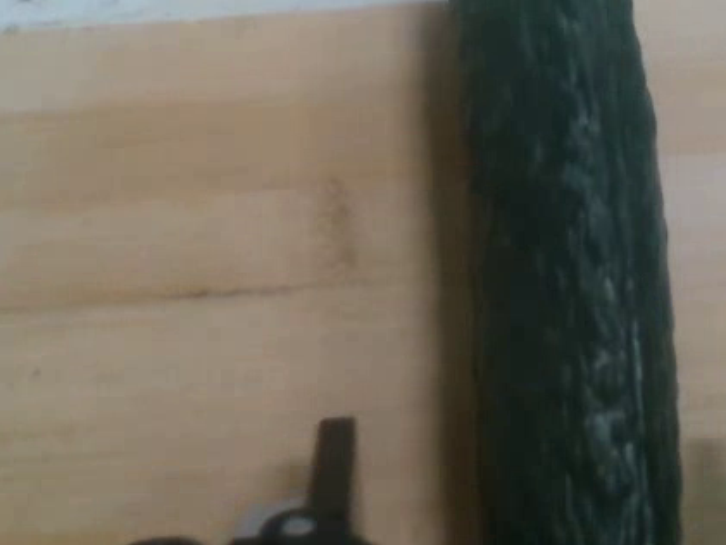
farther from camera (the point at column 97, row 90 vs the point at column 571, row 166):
The point at column 97, row 90.
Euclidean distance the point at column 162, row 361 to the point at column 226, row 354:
0.013 m.
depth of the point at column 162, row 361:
0.222 m.
